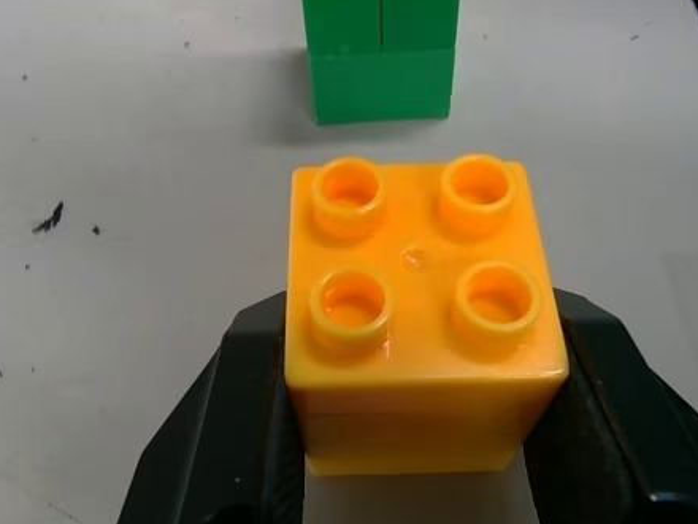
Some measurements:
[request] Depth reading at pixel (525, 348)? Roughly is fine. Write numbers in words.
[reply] seventy-three millimetres
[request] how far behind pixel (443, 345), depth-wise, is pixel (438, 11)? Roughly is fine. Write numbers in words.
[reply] fifty millimetres
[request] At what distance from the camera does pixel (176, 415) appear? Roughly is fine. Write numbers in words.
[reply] seventy-two millimetres
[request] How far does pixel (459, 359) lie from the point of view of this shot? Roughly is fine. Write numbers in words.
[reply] seventy-two millimetres
